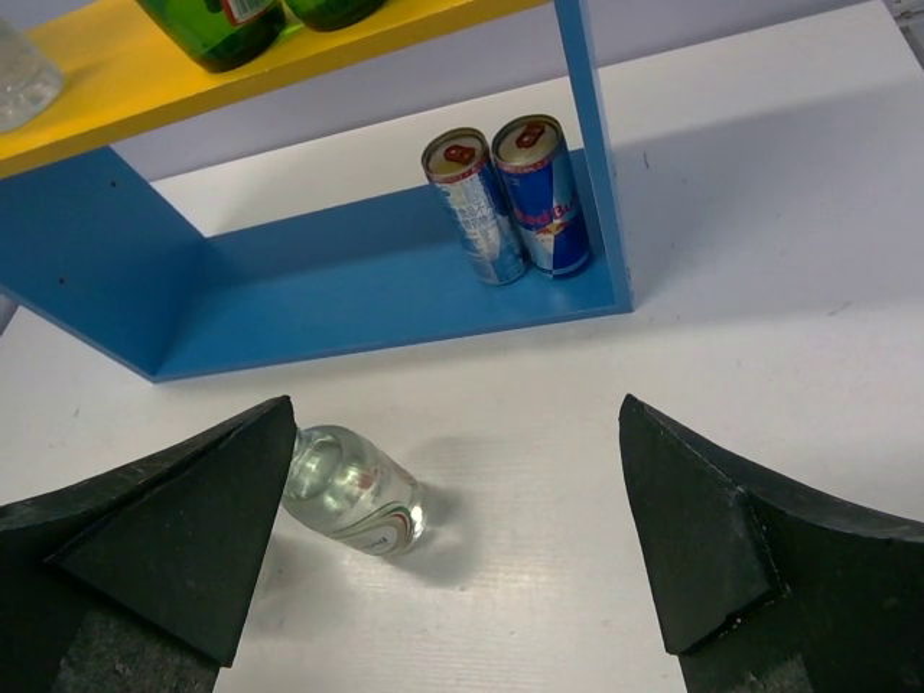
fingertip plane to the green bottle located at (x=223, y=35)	9.1 in
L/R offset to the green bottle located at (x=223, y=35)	5.1 in to the left
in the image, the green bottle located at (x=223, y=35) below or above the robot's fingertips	above
